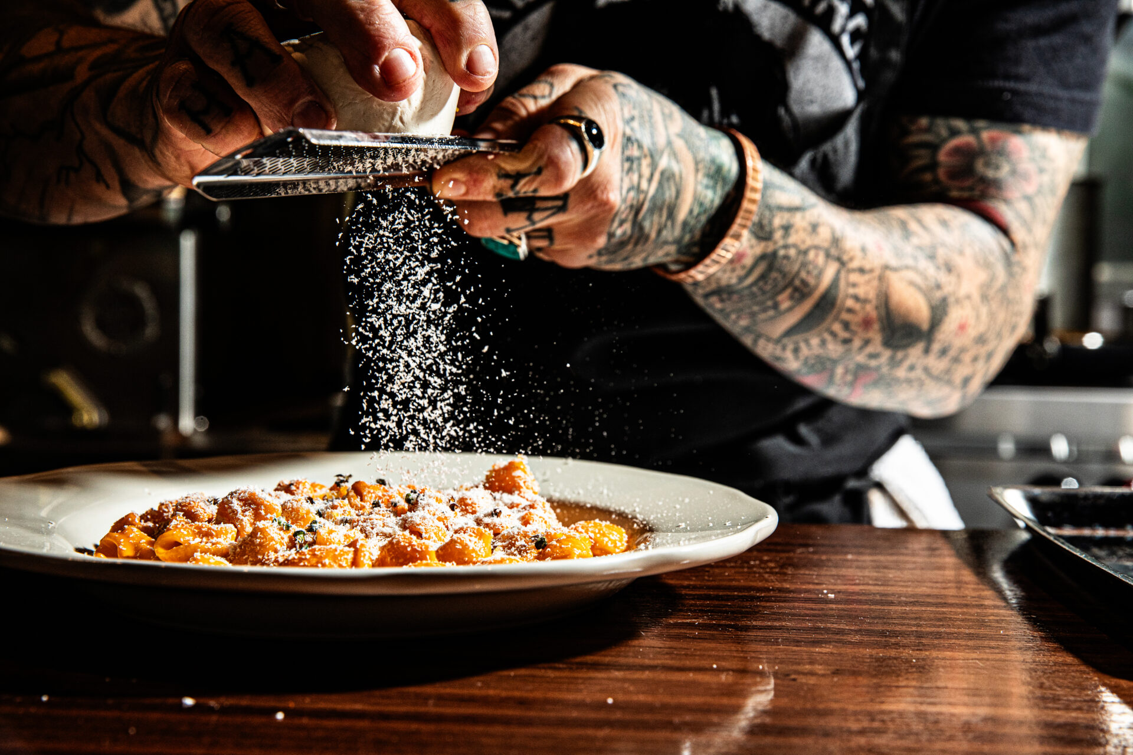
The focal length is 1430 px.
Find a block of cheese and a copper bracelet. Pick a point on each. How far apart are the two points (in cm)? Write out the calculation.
Block of cheese: at (372, 108), depth ≈ 60.4 cm
Copper bracelet: at (736, 224), depth ≈ 77.0 cm
Difference in the image plane ≈ 17.7 cm
Depth difference = 77.0 - 60.4 = 16.6 cm
Straight-line distance = √(difference in the image plane² + depth difference²) = √(17.7² + 16.6²) = 24.3 cm
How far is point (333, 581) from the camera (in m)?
0.485
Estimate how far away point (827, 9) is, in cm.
88.2
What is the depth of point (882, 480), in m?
0.954
